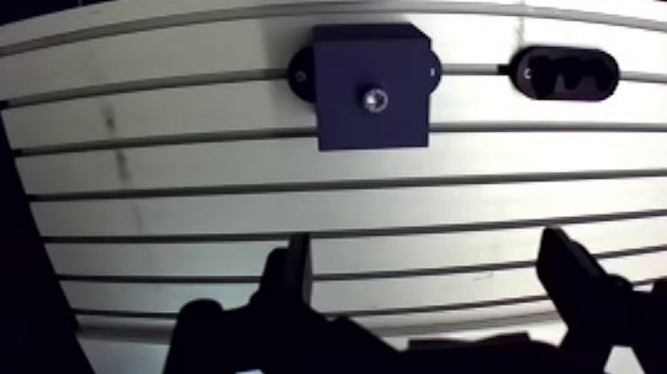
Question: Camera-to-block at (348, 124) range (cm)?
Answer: 30.7

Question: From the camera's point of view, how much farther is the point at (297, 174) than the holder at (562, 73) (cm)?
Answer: 7.7

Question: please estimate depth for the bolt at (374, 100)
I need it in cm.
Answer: 29.8

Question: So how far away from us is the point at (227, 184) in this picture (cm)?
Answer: 40.6

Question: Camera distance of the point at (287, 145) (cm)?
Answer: 39.0

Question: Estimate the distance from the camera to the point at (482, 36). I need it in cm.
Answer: 34.7

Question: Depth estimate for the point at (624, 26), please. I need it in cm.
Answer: 34.0

